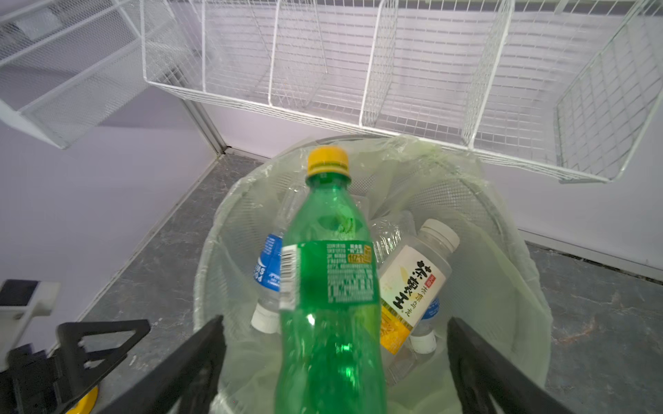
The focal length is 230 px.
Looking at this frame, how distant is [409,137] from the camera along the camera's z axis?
0.23 meters

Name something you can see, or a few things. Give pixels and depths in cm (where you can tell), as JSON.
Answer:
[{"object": "yellow cap", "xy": [329, 161]}, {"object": "blue-labelled bottle", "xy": [268, 265], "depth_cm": 23.2}]

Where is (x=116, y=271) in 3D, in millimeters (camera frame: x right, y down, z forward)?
(-502, 154, 533)

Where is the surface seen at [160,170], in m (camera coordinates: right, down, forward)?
(-0.460, -0.072, 0.612)

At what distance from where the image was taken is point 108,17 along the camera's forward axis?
42.2 cm

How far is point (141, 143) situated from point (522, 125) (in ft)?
2.53

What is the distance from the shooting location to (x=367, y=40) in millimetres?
347

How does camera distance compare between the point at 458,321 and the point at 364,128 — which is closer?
the point at 458,321

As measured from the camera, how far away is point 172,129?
2.014ft

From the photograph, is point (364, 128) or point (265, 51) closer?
point (364, 128)

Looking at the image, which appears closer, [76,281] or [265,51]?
[265,51]

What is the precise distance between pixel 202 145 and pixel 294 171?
601 millimetres

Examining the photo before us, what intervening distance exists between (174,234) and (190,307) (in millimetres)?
187

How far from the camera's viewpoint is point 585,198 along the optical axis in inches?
15.72

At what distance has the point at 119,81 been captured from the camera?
36.5 cm

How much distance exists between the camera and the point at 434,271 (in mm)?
221

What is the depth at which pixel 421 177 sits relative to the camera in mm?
247

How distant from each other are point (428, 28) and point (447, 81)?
7.5 cm
